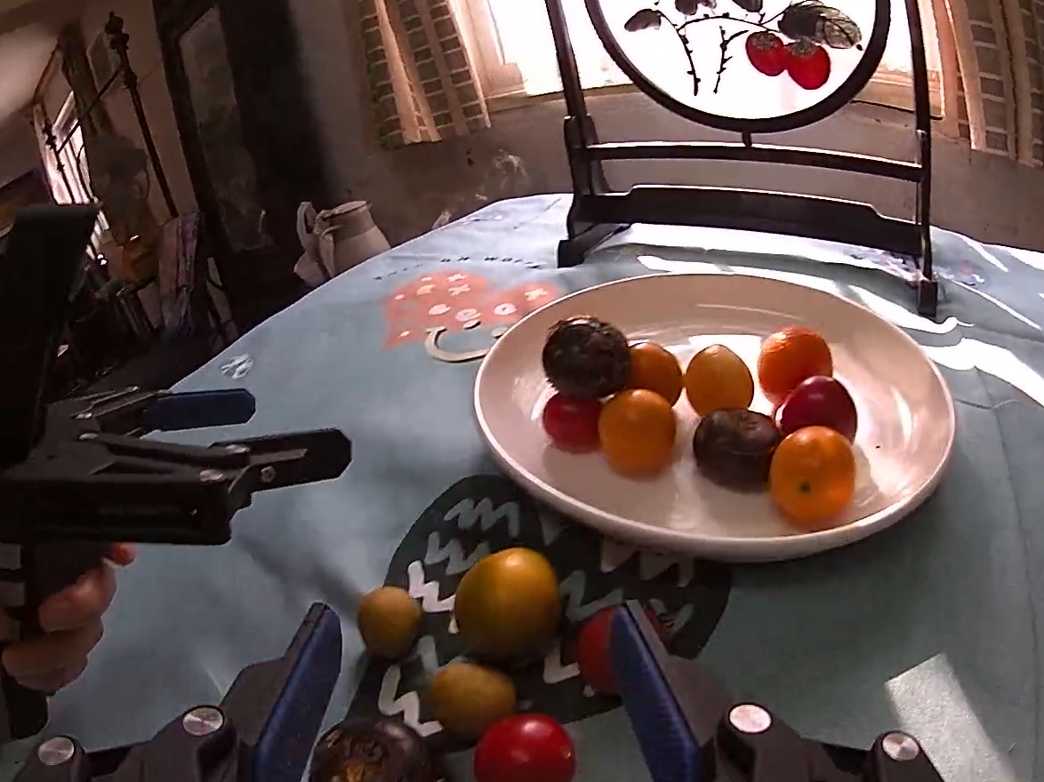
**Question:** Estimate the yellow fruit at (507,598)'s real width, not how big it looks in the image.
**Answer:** Maybe 4 cm.

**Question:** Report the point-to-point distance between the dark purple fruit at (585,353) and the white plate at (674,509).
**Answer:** It comes to 8 cm.

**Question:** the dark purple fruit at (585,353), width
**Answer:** About 4 cm, judging by the image.

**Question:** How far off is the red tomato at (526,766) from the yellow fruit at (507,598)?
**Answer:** I'd say 6 cm.

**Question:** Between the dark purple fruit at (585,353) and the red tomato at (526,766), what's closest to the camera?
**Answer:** Going with the red tomato.

